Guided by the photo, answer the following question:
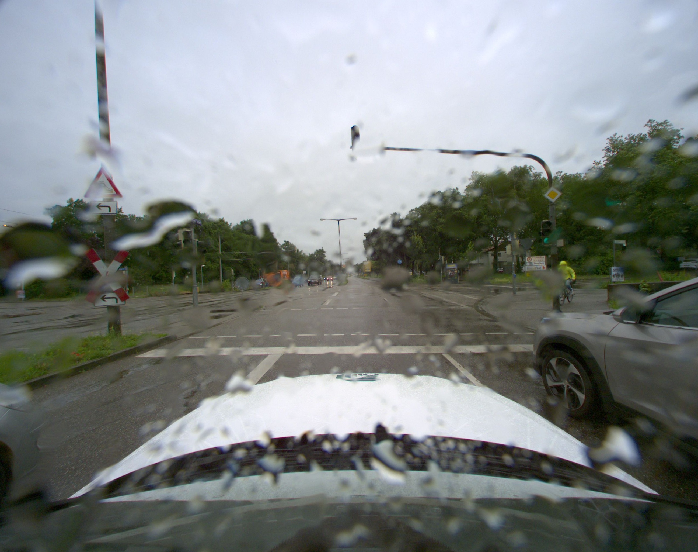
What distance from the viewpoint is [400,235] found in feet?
141

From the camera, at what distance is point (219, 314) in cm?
1129

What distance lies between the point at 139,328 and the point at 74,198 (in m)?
3.27

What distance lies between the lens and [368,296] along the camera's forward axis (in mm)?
17242

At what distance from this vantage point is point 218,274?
55766 millimetres

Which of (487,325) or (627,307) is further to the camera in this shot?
(487,325)

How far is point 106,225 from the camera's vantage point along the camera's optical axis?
57.8 metres

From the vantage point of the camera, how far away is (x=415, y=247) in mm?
37406

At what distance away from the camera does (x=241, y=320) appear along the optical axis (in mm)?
9320

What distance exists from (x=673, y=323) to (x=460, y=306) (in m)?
10.4

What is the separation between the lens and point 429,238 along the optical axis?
43.4m

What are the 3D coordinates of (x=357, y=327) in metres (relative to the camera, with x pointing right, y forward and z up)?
(0.11, 7.57, -1.50)

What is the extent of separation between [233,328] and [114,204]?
422 cm

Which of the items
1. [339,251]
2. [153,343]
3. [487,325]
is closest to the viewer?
[153,343]

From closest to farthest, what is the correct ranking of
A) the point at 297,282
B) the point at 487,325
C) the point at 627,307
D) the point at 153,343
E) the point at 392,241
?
the point at 627,307, the point at 153,343, the point at 487,325, the point at 297,282, the point at 392,241

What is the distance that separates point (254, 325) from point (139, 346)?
278cm

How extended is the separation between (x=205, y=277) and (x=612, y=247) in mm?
63948

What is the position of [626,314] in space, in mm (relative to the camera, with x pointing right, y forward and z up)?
(2284, 2185, -327)

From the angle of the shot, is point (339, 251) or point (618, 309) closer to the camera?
point (618, 309)

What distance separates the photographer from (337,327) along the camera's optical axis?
7.49 m

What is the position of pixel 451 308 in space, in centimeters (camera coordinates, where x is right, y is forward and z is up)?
(420, 1123, -145)

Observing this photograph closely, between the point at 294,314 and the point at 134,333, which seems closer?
the point at 134,333

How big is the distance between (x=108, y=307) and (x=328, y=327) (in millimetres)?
5406
